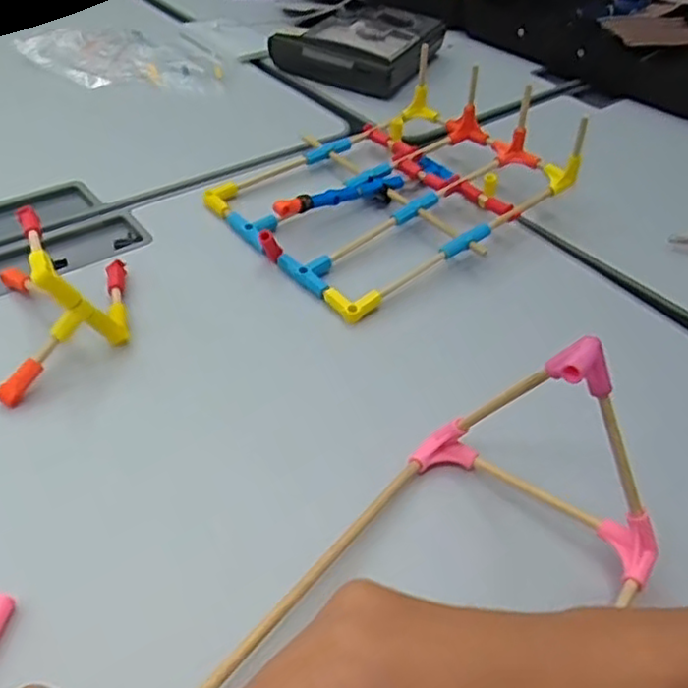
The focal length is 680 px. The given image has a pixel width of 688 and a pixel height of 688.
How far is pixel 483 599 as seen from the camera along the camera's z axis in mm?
286

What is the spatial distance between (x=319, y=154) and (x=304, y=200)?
0.098 metres

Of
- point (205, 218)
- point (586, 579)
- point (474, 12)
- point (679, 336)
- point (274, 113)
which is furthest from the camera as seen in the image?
point (474, 12)

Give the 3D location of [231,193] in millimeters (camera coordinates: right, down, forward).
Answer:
(-79, -106, 478)

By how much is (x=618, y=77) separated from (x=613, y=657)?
2.114ft

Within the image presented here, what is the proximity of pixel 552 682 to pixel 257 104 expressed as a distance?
546mm

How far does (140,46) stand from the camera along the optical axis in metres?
0.656

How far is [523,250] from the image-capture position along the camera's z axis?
460 mm

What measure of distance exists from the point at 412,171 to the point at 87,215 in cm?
23.2

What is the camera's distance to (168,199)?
1.541ft

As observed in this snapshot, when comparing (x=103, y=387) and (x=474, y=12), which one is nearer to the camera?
(x=103, y=387)

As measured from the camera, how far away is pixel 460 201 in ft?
1.652

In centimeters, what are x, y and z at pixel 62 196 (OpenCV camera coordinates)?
(-19.7, -10.4, 47.7)

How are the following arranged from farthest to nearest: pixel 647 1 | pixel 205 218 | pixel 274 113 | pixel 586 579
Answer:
pixel 647 1, pixel 274 113, pixel 205 218, pixel 586 579

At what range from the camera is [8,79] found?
1.991ft

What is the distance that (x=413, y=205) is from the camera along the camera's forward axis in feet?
1.543

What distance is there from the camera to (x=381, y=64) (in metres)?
0.614

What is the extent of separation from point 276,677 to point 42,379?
0.217m

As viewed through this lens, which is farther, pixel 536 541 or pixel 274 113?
pixel 274 113

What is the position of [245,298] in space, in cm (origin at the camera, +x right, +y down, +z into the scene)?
(-6.0, -2.8, 41.1)

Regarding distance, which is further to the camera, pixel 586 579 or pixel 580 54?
pixel 580 54

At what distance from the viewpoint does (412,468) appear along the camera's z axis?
32.4cm

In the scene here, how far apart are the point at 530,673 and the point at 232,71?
59.3 centimetres
